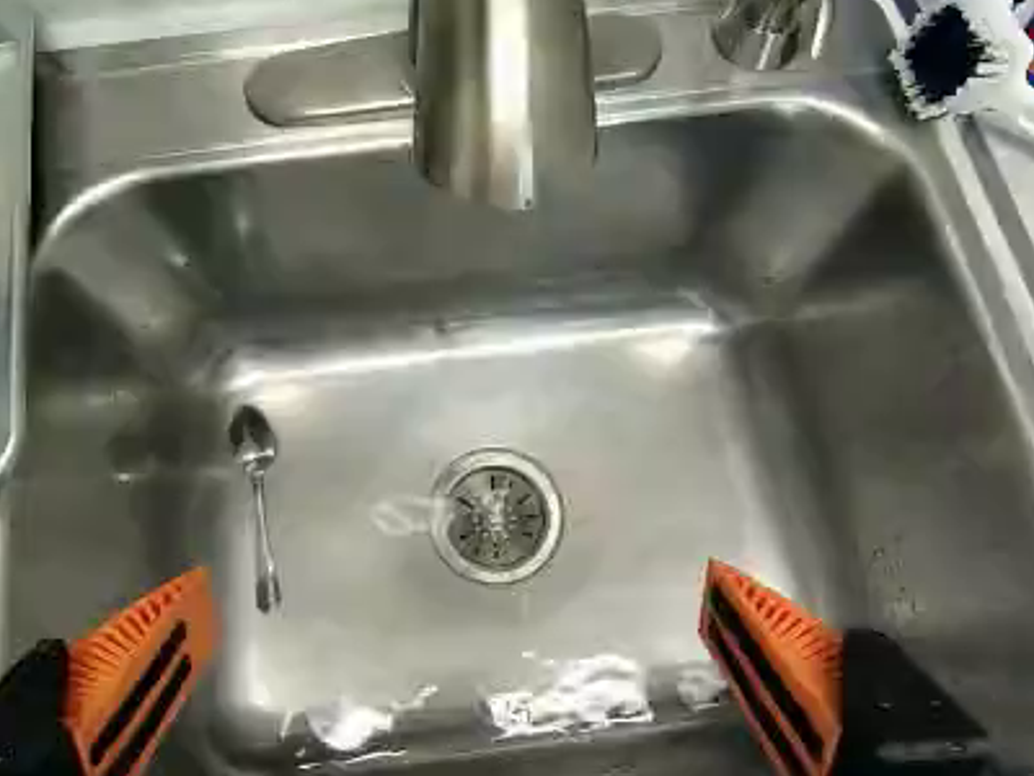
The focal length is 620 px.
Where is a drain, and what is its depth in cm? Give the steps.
Position in the image: (495, 528)
Opposite edges: (497, 451), (497, 583)
Size in the image = 583 − 451 = 132 px
Physical size ≈ 11.2 cm
Distance from the camera = focal length × physical size / size in the image = 620 × 11.2 / 132 = 52.6 cm
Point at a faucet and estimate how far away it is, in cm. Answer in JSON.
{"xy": [495, 34], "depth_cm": 15.0}
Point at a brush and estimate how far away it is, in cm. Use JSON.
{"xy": [960, 60], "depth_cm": 34.9}
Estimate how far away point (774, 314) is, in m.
0.53
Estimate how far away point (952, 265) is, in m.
0.36
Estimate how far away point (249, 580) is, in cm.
50.8
